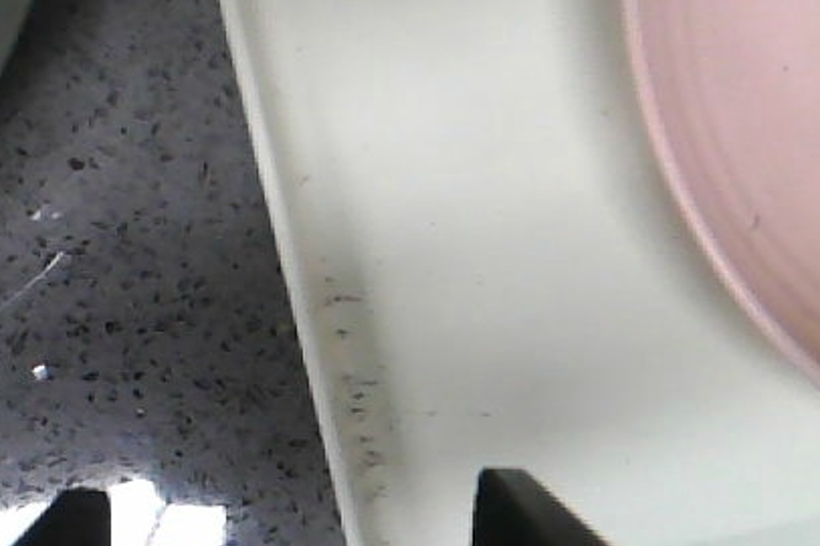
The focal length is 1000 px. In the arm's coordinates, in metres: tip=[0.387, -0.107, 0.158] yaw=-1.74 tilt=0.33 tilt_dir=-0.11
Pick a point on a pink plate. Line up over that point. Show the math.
Pink plate: at (796, 94)
Spot straight below the gripper: (288, 416)
Gap right in the picture ≈ 0.101 m
Gap up in the picture ≈ 0.067 m
Picture right, in the arm's axes = (cos(yaw), sin(yaw)) = (cos(-1.74), sin(-1.74)) = (-0.168, -0.986)
Picture up, in the arm's axes = (-sin(yaw), cos(yaw)) = (0.986, -0.168)
Move = gap right × picture right + gap up × picture up = 0.101 × (-0.168, -0.986) + 0.067 × (0.986, -0.168) = (0.049, -0.111) m
New position = tip + move = (0.387, -0.107) + (0.049, -0.111) = (0.436, -0.218) m
Length of the move = √(0.049² + (-0.111)²) = 0.121 m
Lined up before moving (within 0.02 m)? 0.121 ≥ 0.02, so no
